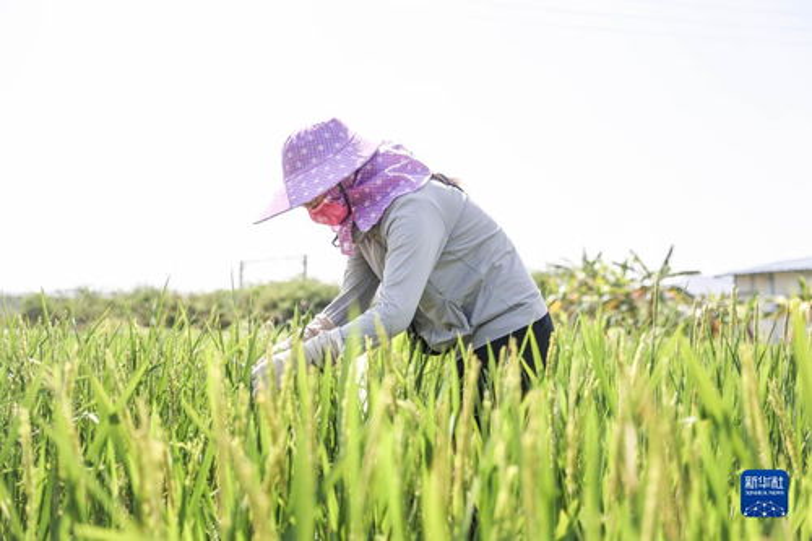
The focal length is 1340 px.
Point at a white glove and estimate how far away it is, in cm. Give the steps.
Pixel: (307, 332)
Endpoints: (273, 351), (332, 320)
Size in the image = √((332 - 273)² + (351 - 320)²) = 67 px
True size ≈ 18.4 cm
Depth = focal length · true size / size in the image = 1340 · 18.4 / 67 = 368.0 cm
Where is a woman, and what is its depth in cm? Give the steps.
Pixel: (401, 252)
Endpoints: (285, 161), (544, 353)
Size in the image = √((544 - 285)² + (353 - 161)²) = 322 px
True size ≈ 84.7 cm
Depth = focal length · true size / size in the image = 1340 · 84.7 / 322 = 352.5 cm
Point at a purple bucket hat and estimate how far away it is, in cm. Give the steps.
Pixel: (317, 163)
Endpoints: (255, 221), (356, 134)
Size in the image = √((356 - 255)² + (221 - 134)²) = 133 px
True size ≈ 34.5 cm
Depth = focal length · true size / size in the image = 1340 · 34.5 / 133 = 347.6 cm
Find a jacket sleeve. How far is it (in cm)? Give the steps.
Pixel: (398, 278)
Endpoints: (320, 363), (439, 210)
Size in the image = √((439 - 320)² + (363 - 210)²) = 194 px
True size ≈ 47.6 cm
Depth = focal length · true size / size in the image = 1340 · 47.6 / 194 = 328.8 cm
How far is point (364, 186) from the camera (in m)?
3.444
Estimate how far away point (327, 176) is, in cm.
341.3
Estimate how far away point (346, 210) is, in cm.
352.5
